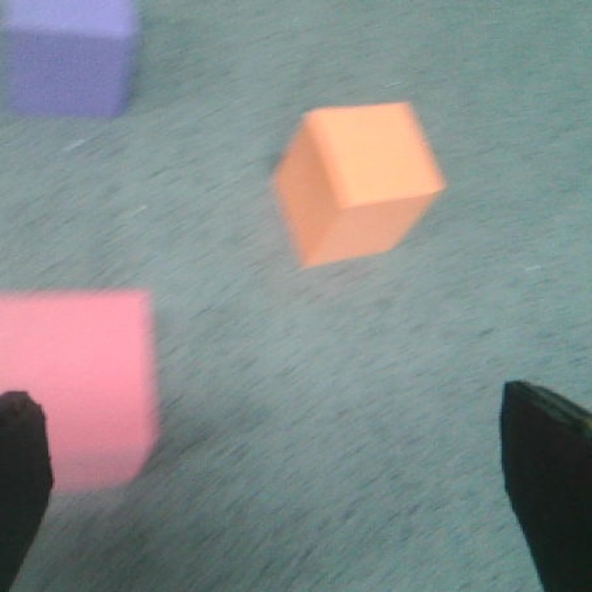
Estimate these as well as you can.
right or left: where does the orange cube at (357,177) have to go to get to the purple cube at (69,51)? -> left
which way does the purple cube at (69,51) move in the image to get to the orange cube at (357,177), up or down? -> down
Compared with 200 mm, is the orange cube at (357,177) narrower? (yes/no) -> Yes
